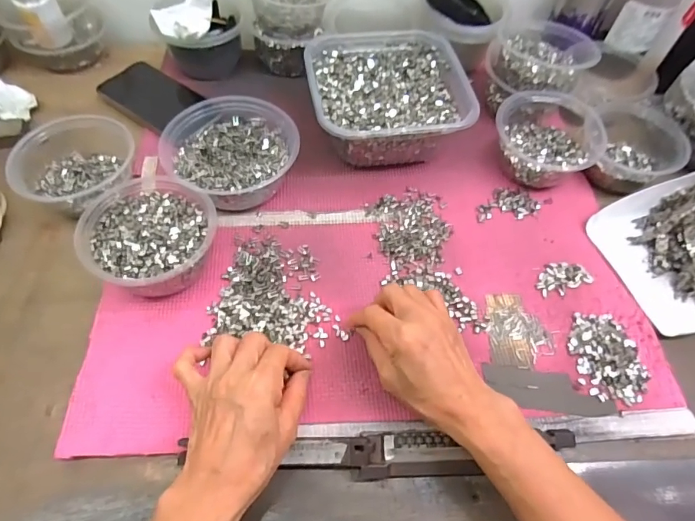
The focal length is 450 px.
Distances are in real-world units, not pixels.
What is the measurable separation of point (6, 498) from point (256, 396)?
0.213 metres

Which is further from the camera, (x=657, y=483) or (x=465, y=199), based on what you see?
(x=465, y=199)

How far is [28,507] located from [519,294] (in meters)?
0.448

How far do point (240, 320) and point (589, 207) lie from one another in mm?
398

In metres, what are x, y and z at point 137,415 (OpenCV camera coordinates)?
(-0.172, 0.127, 0.364)

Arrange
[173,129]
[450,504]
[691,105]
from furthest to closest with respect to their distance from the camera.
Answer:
[691,105]
[173,129]
[450,504]

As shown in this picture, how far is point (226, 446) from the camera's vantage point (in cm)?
29.7

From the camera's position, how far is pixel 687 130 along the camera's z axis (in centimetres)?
51.9

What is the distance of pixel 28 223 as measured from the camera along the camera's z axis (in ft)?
1.513

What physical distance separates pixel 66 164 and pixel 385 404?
0.410m

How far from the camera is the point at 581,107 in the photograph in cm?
51.4

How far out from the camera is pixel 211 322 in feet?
1.339

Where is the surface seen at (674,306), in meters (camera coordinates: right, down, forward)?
(0.327, 0.046, 0.446)

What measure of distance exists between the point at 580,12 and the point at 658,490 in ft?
1.850

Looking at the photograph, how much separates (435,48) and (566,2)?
209 millimetres

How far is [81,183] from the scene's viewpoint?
459 mm

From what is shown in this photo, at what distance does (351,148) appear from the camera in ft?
1.585

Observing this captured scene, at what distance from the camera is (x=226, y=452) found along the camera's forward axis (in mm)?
295

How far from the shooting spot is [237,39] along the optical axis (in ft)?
1.919

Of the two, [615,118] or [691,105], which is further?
[615,118]

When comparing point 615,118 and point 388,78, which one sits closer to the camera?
point 388,78

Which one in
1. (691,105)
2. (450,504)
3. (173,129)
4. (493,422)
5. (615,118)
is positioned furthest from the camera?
(615,118)

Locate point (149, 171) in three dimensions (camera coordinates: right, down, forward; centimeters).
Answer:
(-22.3, -10.0, 50.3)
